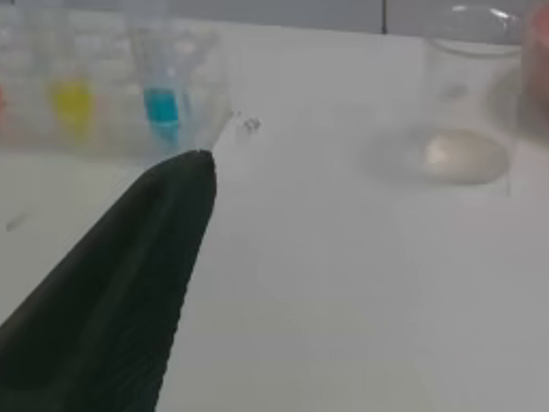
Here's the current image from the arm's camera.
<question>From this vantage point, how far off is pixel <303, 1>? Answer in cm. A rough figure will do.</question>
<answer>70 cm</answer>
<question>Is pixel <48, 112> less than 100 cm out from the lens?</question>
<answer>yes</answer>
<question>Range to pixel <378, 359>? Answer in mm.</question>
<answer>375 mm</answer>
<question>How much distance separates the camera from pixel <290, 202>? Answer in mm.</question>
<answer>490 mm</answer>
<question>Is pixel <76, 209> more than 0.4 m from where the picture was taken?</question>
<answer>yes</answer>
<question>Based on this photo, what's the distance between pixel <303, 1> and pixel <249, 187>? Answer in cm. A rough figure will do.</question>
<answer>28 cm</answer>
